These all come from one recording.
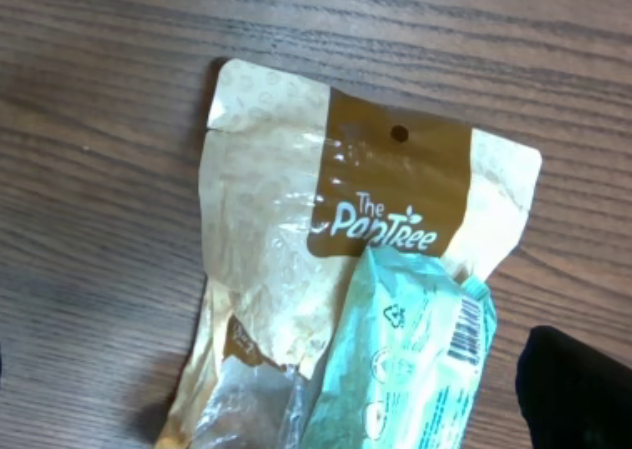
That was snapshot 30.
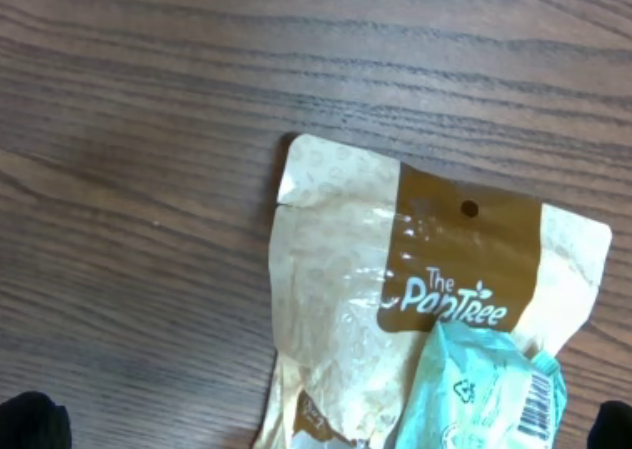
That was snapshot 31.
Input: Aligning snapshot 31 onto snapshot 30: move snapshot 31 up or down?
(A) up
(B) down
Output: (A) up
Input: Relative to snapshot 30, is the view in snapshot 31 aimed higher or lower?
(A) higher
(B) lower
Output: (A) higher
